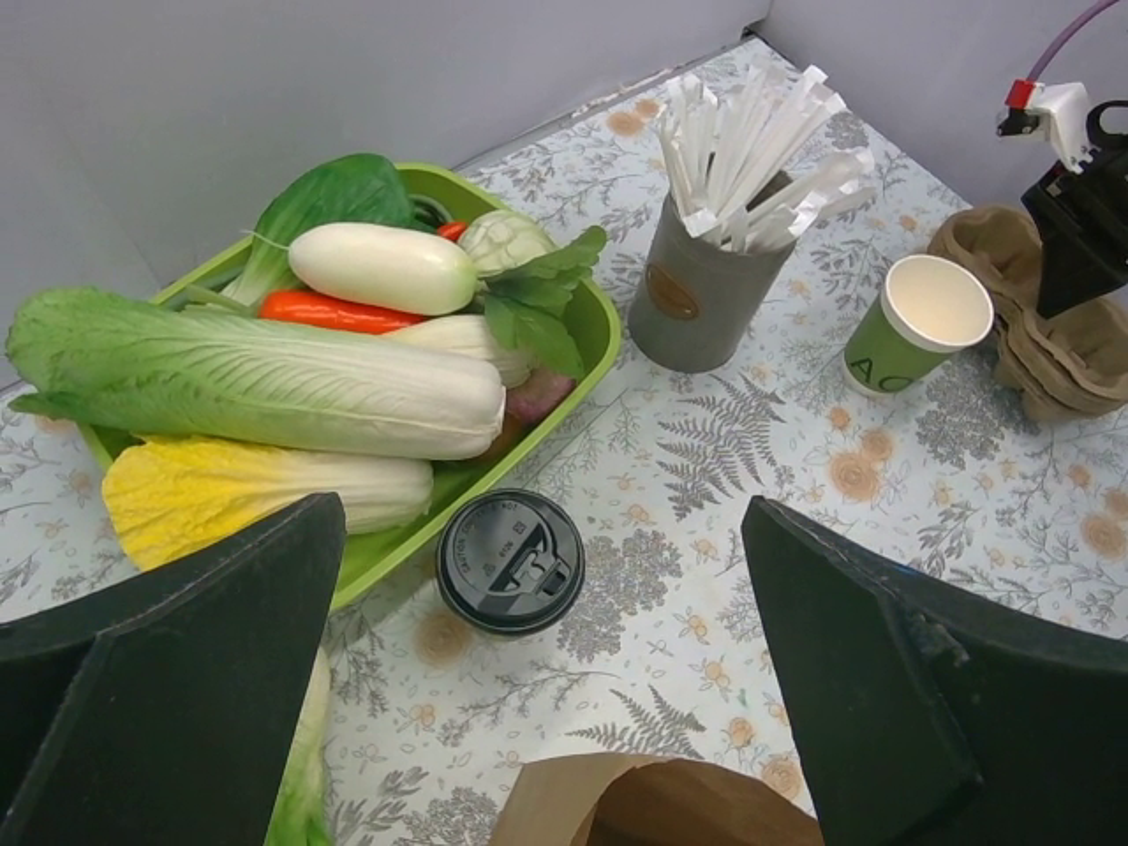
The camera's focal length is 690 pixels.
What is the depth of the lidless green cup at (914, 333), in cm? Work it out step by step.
Real span ≈ 7.9 cm
Edge pixels: (883, 283), (934, 365)
Apparent span = √((934 − 883)² + (365 − 283)²) = 97 px
Depth = focal length × real span ÷ apparent span = 690 × 7.9 ÷ 97 = 56.2 cm
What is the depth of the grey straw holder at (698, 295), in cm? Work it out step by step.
Real span ≈ 9.4 cm
Edge pixels: (644, 273), (753, 314)
Apparent span = √((753 − 644)² + (314 − 273)²) = 116 px
Depth = focal length × real span ÷ apparent span = 690 × 9.4 ÷ 116 = 55.9 cm
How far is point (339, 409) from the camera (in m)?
0.418
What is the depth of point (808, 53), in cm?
86.3
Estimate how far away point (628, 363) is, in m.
0.619
